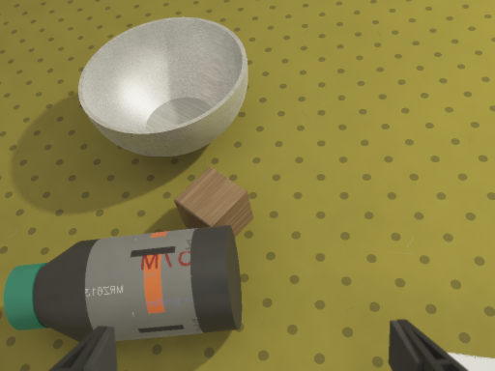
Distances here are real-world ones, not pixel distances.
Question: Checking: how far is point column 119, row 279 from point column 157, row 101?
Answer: 15.2 cm

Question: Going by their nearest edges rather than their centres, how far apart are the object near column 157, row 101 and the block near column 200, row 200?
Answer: 1.6 cm

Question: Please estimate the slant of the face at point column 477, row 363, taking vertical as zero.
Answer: 90 degrees

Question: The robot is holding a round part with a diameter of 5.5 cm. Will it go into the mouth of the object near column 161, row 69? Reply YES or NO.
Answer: YES

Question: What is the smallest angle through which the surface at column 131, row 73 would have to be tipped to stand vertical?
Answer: 28 degrees

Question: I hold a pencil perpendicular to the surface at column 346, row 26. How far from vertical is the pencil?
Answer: 0 degrees

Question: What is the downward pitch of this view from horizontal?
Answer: 53 degrees

